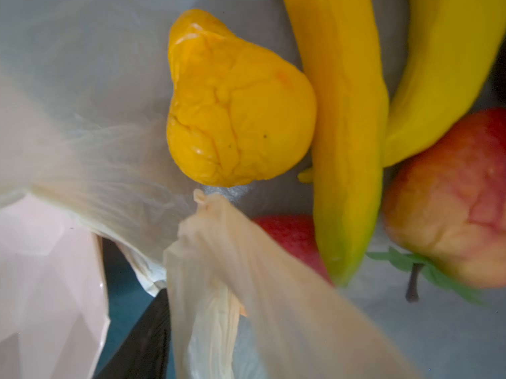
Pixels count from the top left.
In the wrist camera image, does the yellow toy banana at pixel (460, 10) need to be moved right or left to be at the lumpy yellow fruit at pixel (240, 128)?
Answer:
left
For the lumpy yellow fruit at pixel (240, 128) to reach the yellow toy banana, which vertical direction in the image does it need to move?
Answer:
up
Would a 2 cm advance along the gripper axis move the fingertips beyond the level of the yellow toy banana?
Answer:
nope
